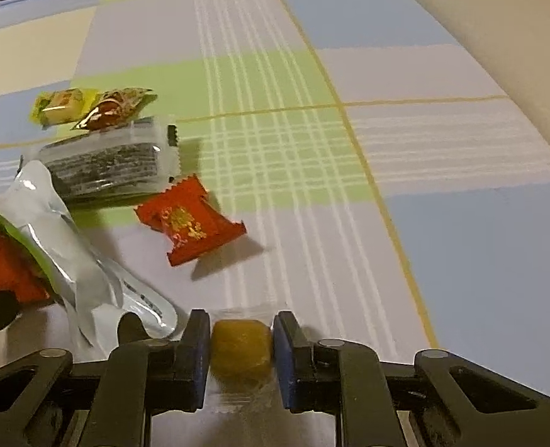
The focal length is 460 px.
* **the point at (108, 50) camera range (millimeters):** 336
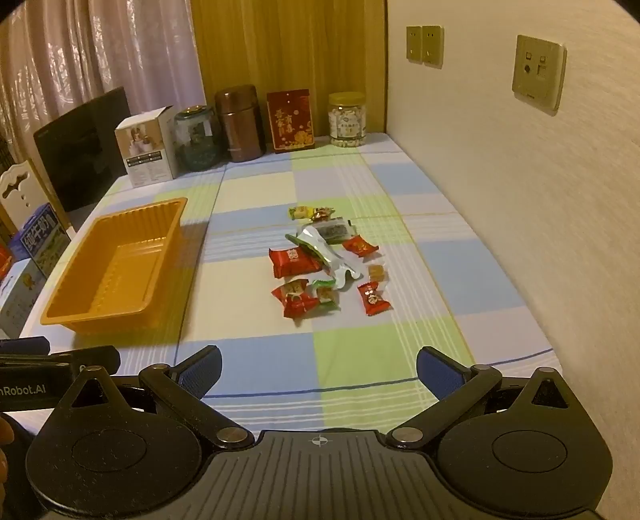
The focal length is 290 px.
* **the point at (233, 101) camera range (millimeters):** 618
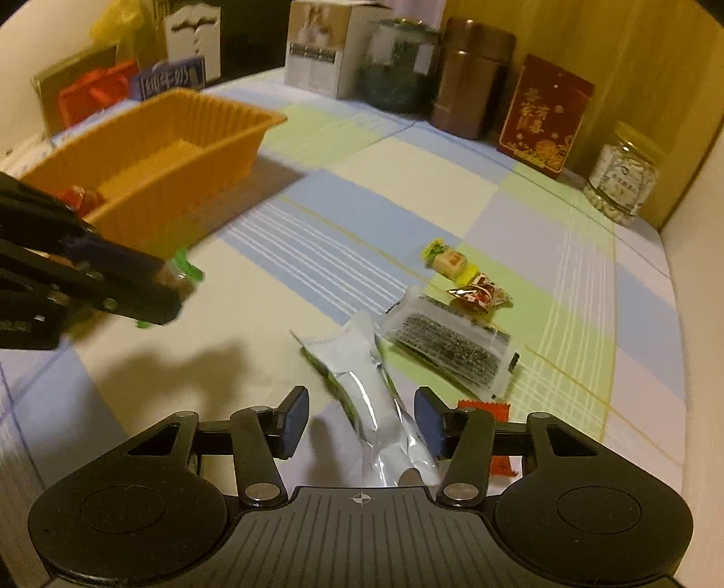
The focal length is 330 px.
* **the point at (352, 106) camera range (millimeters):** 482
